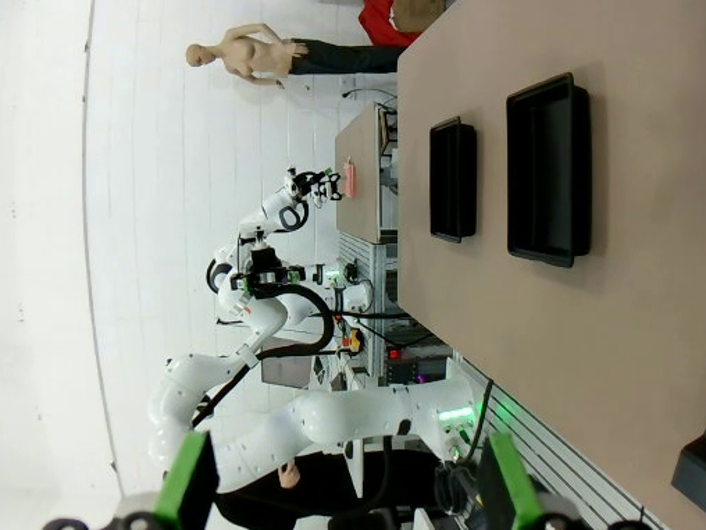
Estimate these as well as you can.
Along the viewing direction, how far away is the spot at (x=52, y=362)?
About 3.29m

camera to the spot at (x=652, y=269) distance pls
About 0.37m

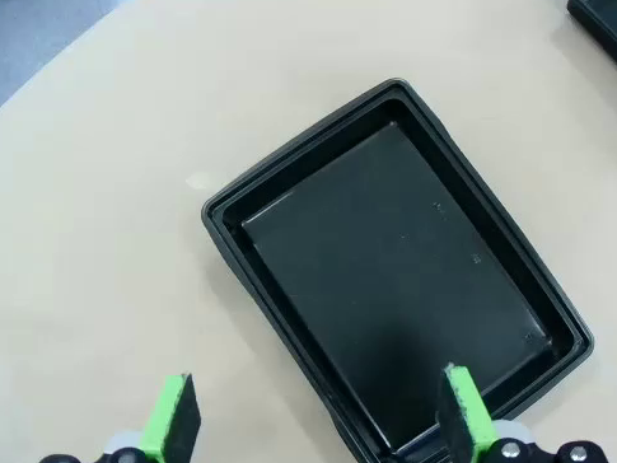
Along the viewing direction, how far away is the spot at (x=616, y=258)?
About 0.24m

camera to the spot at (x=263, y=447) distance pls
About 0.25m

